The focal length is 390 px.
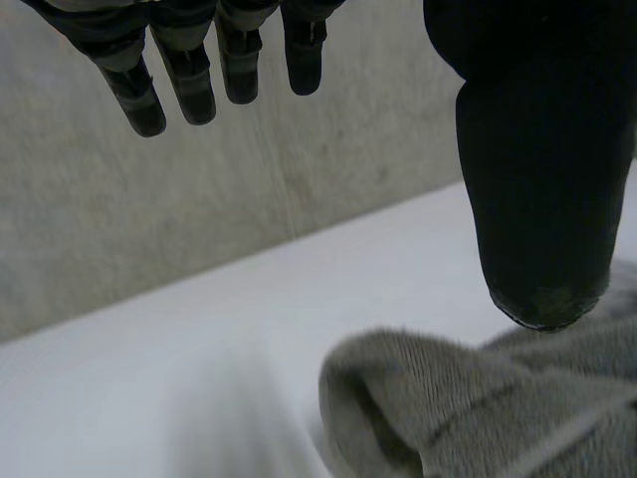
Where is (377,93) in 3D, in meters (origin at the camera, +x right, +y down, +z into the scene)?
(0.109, -0.280, 0.731)

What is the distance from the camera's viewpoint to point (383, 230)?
0.698 meters

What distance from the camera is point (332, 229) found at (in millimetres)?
756

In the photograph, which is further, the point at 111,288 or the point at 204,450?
the point at 111,288

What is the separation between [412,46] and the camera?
73.2cm

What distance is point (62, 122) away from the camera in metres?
0.557

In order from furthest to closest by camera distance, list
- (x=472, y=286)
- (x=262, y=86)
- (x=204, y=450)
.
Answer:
(x=262, y=86) → (x=472, y=286) → (x=204, y=450)

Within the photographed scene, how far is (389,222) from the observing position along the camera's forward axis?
2.389 ft

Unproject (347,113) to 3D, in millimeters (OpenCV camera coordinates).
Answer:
(52, -239, 720)

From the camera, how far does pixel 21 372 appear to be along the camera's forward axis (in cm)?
51.5

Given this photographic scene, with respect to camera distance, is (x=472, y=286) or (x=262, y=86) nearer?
(x=472, y=286)

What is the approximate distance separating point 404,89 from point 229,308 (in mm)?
525

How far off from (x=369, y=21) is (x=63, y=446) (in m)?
0.749

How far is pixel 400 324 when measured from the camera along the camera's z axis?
1.438 ft

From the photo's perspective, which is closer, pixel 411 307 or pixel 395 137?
pixel 411 307

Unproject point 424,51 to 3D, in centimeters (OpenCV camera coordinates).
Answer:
(20.1, -36.6, 74.4)

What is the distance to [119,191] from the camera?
2.005 ft

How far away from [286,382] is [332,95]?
0.511 m

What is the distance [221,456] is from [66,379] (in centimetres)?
27.2

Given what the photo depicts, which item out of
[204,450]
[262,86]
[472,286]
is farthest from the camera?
[262,86]

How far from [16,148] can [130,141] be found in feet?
0.486

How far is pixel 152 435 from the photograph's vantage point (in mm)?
368

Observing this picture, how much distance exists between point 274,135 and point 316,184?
12.0 centimetres
